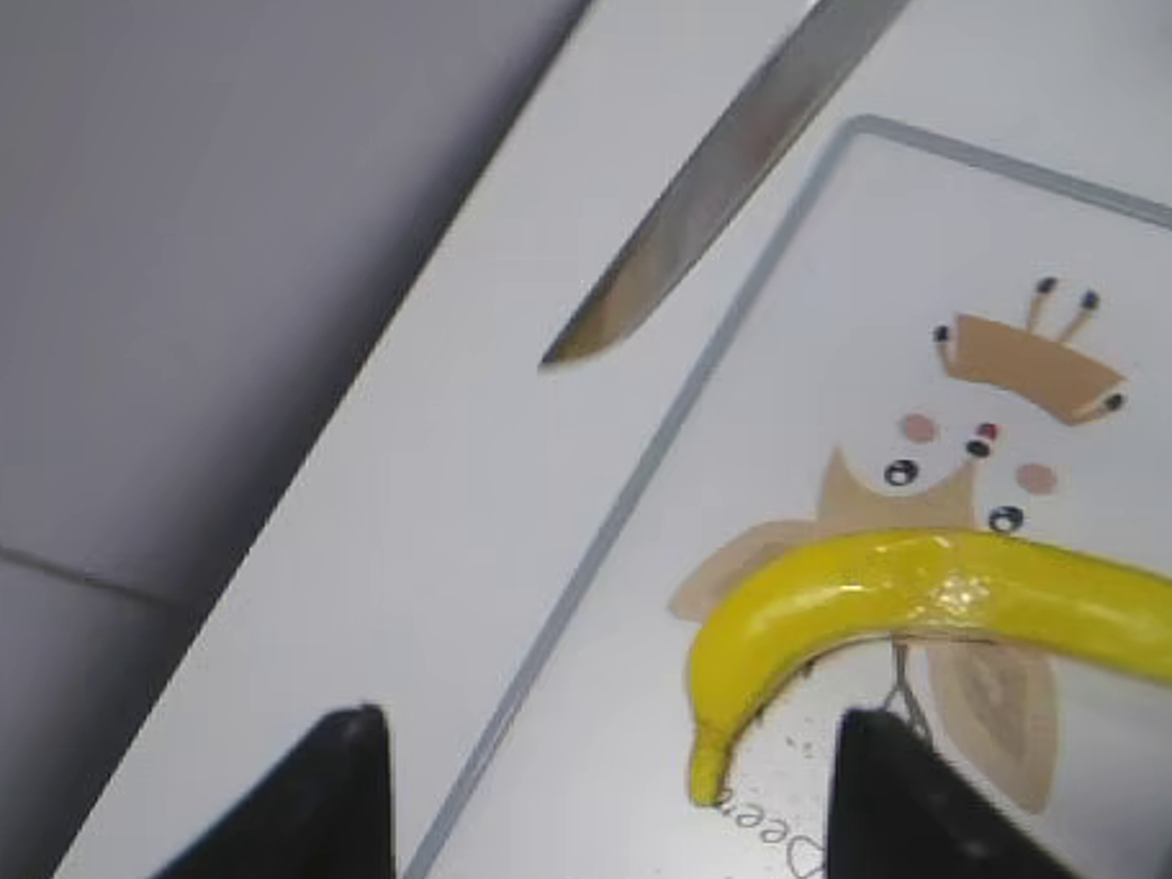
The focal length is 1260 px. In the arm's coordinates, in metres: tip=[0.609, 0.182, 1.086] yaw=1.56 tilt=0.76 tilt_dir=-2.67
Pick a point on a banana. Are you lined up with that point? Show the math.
Banana: pixel (913, 582)
Spot straight below the gripper: (995, 851)
Offset right in the picture ≈ -0.014 m
Offset up in the picture ≈ 0.079 m
Picture right, in the arm's axes = (cos(yaw), sin(yaw)) = (cos(1.56), sin(1.56)) = (0.011, 1.000)
Picture up, in the arm's axes = (-sin(yaw), cos(yaw)) = (-1.000, 0.011)
Move = offset right × picture right + offset up × picture up = -0.014 × (0.011, 1.000) + 0.079 × (-1.000, 0.011) = (-0.079, -0.013) m
Goal = tip + move = (0.609, 0.182) + (-0.079, -0.013) = (0.530, 0.169) m
Length of the move = √((-0.079)² + (-0.013)²) = 0.080 m
Lined up (within 0.02 m)? 0.080 ≥ 0.02, so no
